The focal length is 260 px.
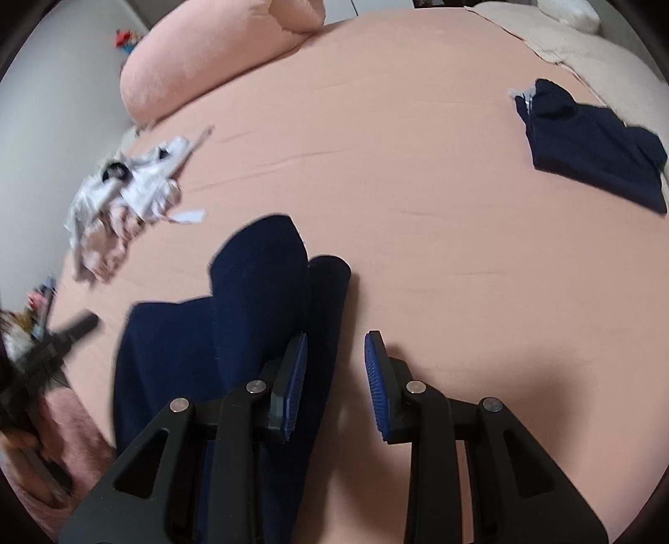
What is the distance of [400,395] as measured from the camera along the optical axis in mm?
75

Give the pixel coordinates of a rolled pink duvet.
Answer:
(218, 54)

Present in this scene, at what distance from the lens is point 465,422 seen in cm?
6.3

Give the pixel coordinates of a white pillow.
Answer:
(568, 12)

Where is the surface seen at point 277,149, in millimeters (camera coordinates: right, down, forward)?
(-67, -145, 270)

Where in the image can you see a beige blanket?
[585,45]

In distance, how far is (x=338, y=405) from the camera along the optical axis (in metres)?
0.131

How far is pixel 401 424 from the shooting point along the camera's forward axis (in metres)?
0.066

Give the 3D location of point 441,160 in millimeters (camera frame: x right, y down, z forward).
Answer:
(89, -93, 184)

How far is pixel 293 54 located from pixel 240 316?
0.772 metres

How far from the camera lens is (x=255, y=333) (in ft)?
0.343

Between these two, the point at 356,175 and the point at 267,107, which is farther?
the point at 267,107

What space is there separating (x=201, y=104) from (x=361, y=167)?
726 mm

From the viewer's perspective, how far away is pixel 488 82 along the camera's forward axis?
0.219 m

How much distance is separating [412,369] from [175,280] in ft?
0.770

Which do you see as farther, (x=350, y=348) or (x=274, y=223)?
(x=350, y=348)

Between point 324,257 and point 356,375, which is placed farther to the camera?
point 324,257

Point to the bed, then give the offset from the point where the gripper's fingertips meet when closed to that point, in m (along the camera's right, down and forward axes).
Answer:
(418, 188), offset (0.063, -0.100, 0.050)

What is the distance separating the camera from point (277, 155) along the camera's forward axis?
262mm

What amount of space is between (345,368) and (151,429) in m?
0.109

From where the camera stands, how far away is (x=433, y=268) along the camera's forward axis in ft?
0.489
